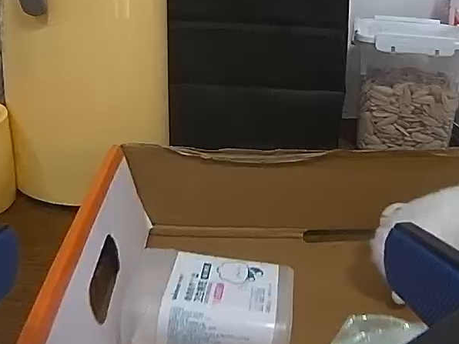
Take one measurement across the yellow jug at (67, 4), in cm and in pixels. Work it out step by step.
Real size ≈ 13.1 cm
Endpoints: (1, 7), (165, 2)
Size in pixels = sqrt((165 - 1)^2 + (7 - 2)^2) = 164 px
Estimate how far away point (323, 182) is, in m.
0.394
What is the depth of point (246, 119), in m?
0.572
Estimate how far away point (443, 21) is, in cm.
62.0
